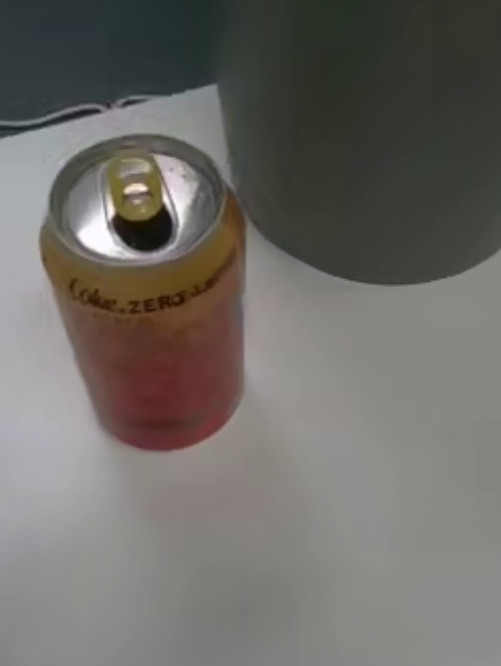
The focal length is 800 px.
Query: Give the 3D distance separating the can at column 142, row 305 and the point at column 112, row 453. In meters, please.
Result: Around 0.113 meters
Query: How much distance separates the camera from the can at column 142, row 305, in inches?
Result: Around 9.3 inches
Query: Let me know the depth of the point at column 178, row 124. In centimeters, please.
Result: Around 42.3 centimeters
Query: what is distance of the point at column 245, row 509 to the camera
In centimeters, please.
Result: Around 31.8 centimeters
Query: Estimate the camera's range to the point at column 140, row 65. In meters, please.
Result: Around 1.504 meters
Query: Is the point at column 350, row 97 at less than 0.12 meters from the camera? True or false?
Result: False
